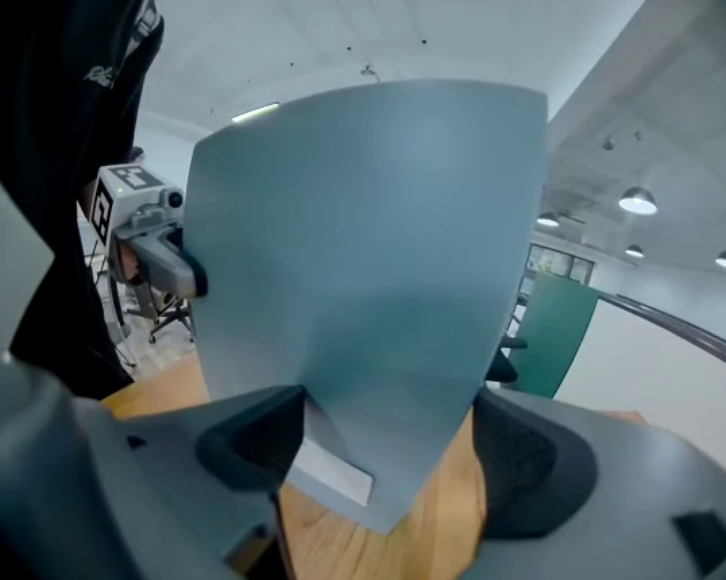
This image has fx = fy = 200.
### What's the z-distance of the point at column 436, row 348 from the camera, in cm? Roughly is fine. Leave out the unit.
6

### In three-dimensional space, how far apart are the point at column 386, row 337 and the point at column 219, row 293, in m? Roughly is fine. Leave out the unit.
0.11

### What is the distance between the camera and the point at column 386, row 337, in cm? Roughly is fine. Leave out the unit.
7

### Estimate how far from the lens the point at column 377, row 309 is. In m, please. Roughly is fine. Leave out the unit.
0.07

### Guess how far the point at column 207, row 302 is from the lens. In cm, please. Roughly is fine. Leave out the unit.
12

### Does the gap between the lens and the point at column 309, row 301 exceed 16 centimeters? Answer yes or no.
no

